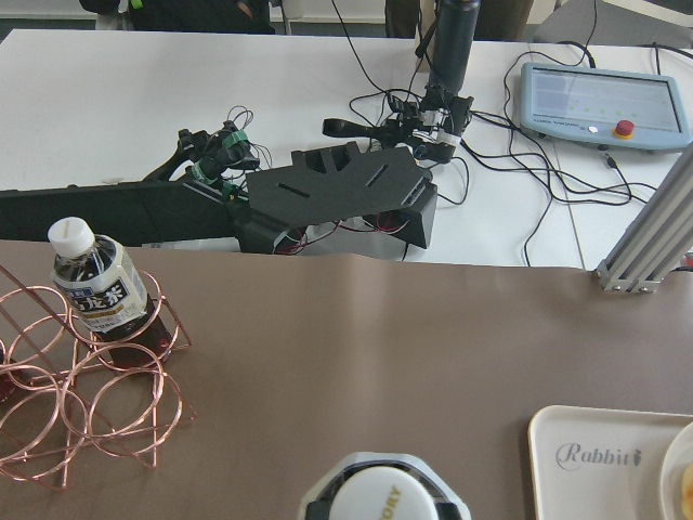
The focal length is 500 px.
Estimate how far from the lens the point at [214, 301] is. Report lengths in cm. 61.7 centimeters
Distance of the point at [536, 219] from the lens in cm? 83.2 centimeters
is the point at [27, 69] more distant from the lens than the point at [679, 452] yes
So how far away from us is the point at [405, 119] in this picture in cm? 87.6 centimeters
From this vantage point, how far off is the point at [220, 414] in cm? 53.7 centimeters
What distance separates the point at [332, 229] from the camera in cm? 79.6 centimeters
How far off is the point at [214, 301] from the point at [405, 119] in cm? 47.4 centimeters
